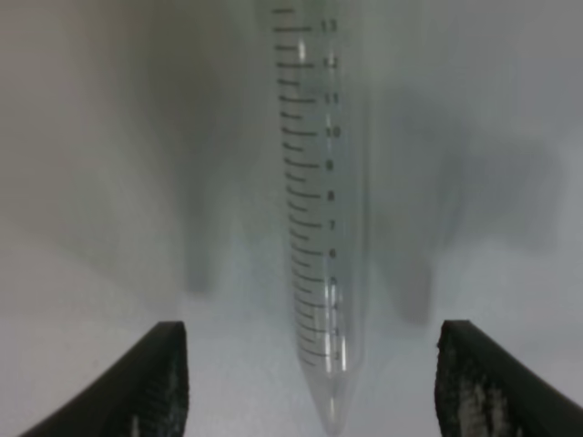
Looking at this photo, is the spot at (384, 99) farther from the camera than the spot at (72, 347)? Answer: No.
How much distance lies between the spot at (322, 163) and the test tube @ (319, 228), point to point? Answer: 1.6cm.
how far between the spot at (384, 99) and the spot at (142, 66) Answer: 5.2cm.
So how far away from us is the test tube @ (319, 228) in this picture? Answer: 13.0cm.
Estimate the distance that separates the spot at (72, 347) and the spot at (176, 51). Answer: 7.9cm.
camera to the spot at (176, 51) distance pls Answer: 11.6cm.
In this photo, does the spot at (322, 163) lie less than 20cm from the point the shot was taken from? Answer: Yes.
